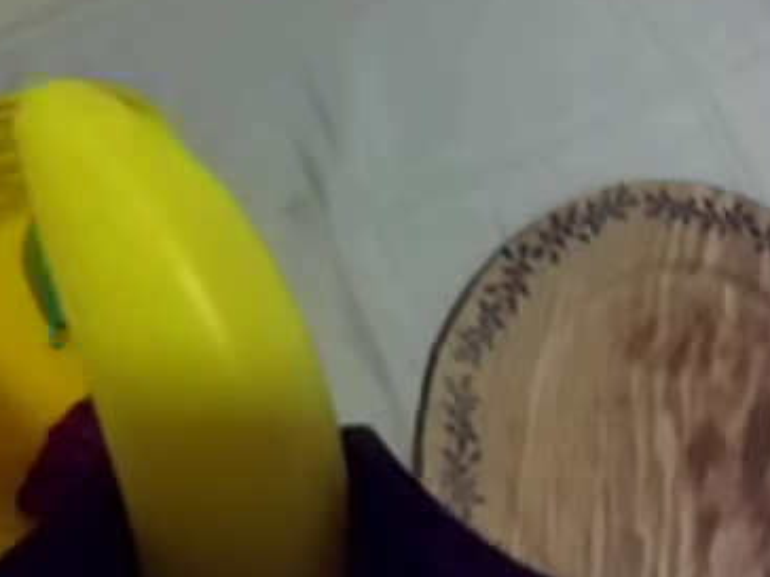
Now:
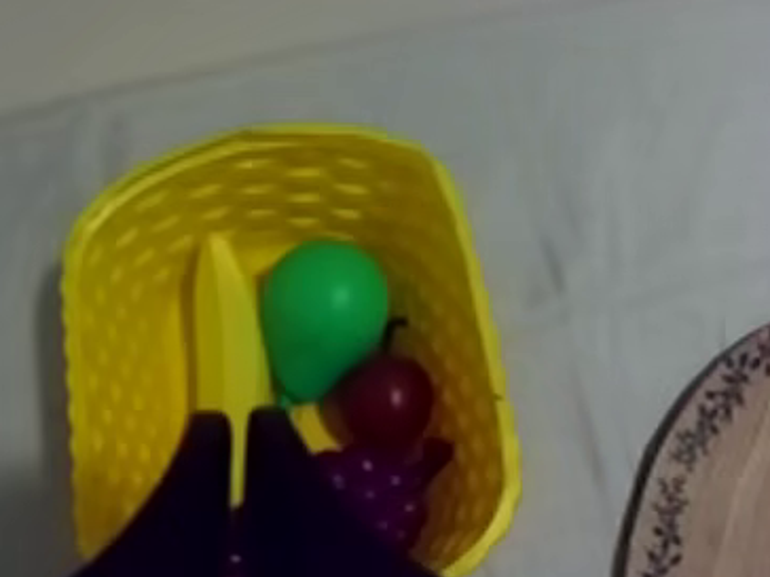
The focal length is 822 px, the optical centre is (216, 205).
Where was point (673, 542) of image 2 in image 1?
[469, 439]
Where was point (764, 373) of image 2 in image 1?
[549, 261]
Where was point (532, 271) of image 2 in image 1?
[294, 190]
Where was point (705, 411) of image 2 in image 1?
[486, 306]
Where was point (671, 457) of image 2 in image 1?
[454, 356]
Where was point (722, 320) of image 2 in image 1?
[499, 212]
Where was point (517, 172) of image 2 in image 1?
[272, 95]
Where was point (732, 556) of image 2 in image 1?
[537, 447]
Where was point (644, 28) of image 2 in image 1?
out of view
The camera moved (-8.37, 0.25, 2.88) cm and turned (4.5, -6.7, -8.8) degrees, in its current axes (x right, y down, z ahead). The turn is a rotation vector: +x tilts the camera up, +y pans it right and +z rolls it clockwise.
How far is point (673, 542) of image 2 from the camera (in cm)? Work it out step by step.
Match in image 1: (469, 439)
Lens distortion: too large to triangulate
Depth ≈ 36.5 cm
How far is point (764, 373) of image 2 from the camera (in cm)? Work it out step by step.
Match in image 1: (549, 261)
Lens distortion: too large to triangulate
Depth ≈ 39.3 cm
